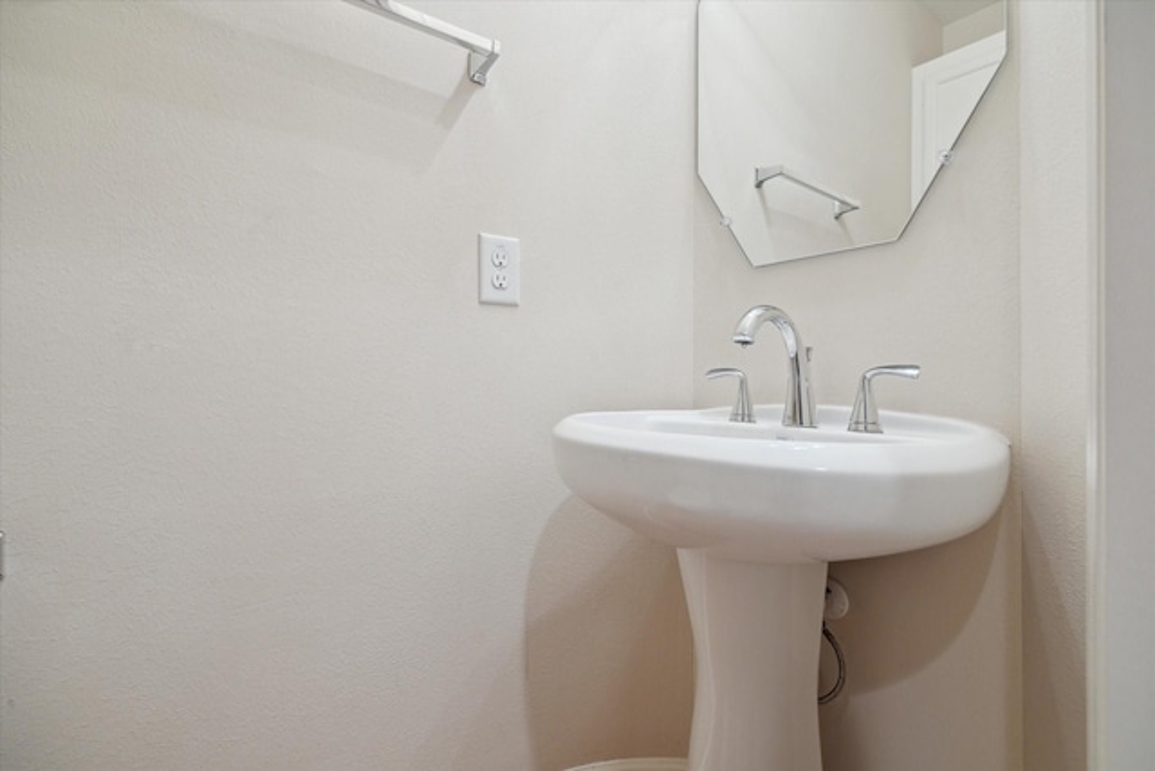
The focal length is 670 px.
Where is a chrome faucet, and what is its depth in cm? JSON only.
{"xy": [796, 362], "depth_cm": 105.4}
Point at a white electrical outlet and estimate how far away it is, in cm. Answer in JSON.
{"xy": [498, 269], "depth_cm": 112.2}
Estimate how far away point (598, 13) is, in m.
1.24
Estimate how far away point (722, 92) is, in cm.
133.4
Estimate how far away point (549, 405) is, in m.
1.19
